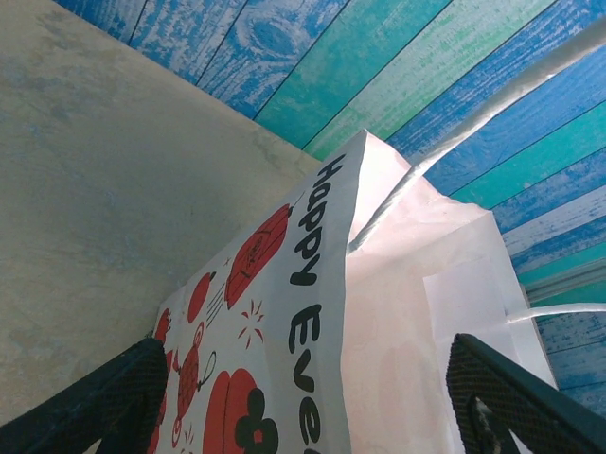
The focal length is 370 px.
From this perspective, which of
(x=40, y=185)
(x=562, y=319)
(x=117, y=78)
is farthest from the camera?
(x=562, y=319)

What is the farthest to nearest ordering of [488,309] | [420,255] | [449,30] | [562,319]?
[562,319]
[449,30]
[420,255]
[488,309]

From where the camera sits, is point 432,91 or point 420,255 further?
point 432,91

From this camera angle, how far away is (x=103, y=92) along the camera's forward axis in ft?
1.330

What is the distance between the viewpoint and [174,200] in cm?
40.0

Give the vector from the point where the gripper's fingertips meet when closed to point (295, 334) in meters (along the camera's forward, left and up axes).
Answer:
(0.030, 0.004, -0.003)

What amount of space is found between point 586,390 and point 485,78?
0.724 metres

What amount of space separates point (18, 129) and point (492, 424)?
412 mm

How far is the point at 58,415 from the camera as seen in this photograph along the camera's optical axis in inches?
2.29

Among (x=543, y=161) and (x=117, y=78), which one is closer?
(x=117, y=78)

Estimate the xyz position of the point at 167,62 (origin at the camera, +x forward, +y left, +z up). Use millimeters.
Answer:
(496, 186, 222)

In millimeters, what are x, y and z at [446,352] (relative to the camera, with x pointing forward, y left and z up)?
(221, -85, -75)

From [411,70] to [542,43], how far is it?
164mm

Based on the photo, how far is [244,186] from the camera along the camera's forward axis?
18.70 inches

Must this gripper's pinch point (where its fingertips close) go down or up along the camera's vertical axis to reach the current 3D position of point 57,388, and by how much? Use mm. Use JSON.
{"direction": "down", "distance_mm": 84}

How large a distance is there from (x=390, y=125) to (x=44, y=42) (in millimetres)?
450

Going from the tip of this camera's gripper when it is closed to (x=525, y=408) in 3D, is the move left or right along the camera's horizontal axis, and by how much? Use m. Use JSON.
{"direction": "right", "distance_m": 0.037}

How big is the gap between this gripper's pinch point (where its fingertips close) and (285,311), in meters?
0.041

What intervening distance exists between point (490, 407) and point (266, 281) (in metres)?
0.100

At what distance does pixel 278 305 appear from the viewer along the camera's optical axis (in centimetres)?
14.1

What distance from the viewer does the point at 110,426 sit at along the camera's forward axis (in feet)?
0.233

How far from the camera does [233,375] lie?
155 millimetres

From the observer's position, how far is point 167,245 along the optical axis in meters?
0.371

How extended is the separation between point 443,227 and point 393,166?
0.216 feet

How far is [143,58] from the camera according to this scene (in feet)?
1.528

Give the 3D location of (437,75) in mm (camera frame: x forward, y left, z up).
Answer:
(506, -184, 210)

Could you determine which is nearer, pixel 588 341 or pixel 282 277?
pixel 282 277
